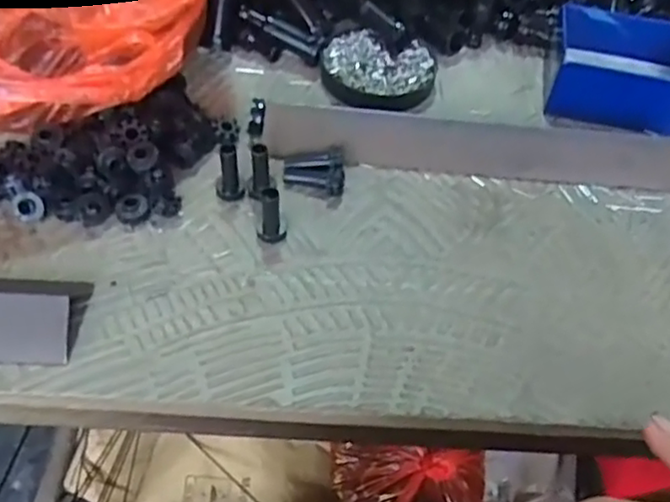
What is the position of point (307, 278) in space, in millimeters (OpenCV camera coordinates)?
(-16, 16, 384)

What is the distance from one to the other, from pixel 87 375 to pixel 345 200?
0.183 meters

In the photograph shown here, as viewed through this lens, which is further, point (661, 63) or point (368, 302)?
point (661, 63)

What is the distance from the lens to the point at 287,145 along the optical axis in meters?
0.445

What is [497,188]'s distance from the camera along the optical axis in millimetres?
443

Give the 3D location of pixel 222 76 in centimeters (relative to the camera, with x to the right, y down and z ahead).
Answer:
(-8.4, -13.0, 49.9)

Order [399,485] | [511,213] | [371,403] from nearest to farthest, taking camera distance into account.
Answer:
[371,403], [511,213], [399,485]

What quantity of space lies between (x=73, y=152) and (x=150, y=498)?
73.7 centimetres

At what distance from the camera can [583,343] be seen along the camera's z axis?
366mm

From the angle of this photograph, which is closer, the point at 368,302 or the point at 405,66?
the point at 368,302

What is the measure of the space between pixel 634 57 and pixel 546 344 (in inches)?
10.72

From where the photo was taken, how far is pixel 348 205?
0.421 m

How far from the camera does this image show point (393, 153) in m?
0.448

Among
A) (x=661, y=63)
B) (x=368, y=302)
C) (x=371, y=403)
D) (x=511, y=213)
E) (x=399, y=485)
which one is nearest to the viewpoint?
(x=371, y=403)

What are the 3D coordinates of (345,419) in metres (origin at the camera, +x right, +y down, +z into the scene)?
(0.006, 0.085, 0.334)

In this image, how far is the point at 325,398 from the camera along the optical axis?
13.34 inches

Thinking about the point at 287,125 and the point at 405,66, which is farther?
the point at 405,66

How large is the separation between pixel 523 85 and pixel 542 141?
0.092m

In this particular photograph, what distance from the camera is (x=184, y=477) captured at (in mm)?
1002

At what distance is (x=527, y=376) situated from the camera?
13.83 inches

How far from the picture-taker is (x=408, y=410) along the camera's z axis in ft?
1.102

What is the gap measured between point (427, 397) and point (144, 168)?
0.698ft

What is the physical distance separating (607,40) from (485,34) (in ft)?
0.319
